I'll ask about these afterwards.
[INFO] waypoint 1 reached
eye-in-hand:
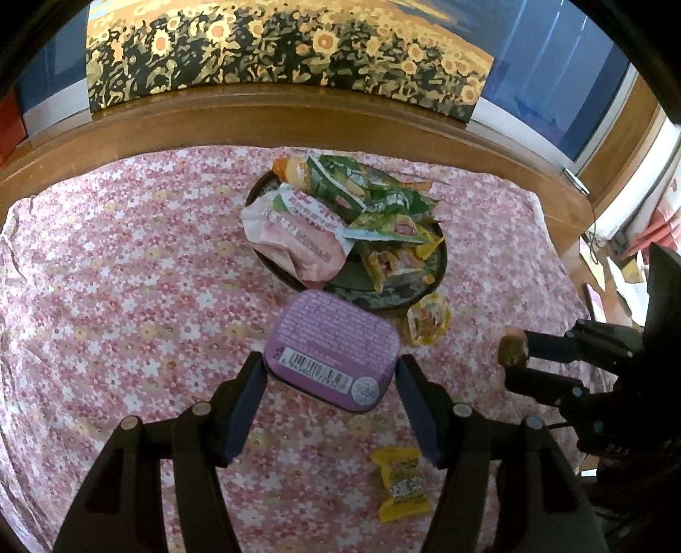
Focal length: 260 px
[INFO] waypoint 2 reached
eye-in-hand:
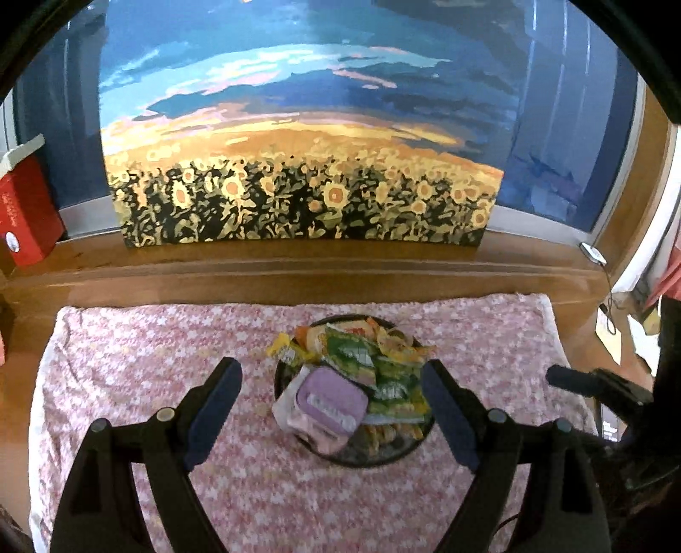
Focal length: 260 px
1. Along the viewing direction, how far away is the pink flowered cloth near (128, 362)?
approx. 24.4 cm
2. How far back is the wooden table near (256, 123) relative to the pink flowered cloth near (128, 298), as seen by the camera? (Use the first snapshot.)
approx. 6.5 cm
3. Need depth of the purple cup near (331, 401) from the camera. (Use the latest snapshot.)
approx. 19.7 cm
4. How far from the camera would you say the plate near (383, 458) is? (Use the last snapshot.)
approx. 20.4 cm
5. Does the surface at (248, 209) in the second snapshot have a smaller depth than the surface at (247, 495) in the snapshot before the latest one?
no
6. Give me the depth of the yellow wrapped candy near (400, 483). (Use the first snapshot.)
approx. 11.2 cm
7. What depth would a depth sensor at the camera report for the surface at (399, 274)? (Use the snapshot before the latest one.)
approx. 17.6 cm
